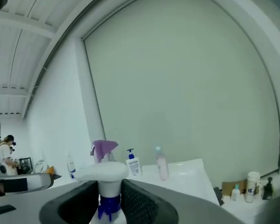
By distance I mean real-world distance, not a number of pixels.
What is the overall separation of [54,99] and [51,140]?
2.170 ft

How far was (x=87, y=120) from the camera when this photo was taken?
0.789 m

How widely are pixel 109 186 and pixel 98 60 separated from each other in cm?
123.5

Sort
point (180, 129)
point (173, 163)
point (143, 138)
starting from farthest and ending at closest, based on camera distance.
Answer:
point (143, 138) → point (180, 129) → point (173, 163)

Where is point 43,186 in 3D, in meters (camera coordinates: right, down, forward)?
(-0.135, 0.106, 0.068)

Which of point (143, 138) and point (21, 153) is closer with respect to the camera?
point (143, 138)

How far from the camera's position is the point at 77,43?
103.4 centimetres

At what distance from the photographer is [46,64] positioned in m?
1.318

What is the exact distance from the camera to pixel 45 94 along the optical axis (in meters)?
1.236

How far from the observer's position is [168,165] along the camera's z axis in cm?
50.1

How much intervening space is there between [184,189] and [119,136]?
66.4 centimetres

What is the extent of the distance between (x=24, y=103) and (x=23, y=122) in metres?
1.336

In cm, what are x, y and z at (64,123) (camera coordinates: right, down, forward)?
(-87.1, 10.2, 91.2)

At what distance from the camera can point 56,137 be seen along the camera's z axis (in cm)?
98.1

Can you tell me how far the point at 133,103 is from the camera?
2.732ft

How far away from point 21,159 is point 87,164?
374.0 centimetres

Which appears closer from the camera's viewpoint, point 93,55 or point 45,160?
point 93,55

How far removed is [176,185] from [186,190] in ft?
0.212

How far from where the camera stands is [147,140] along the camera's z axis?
30.08 inches

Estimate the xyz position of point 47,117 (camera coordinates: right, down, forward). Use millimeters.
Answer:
(-1511, 19, 1149)

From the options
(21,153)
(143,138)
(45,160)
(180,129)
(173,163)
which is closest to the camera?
(173,163)

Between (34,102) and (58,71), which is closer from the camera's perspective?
(58,71)

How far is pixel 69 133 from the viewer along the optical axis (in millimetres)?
866
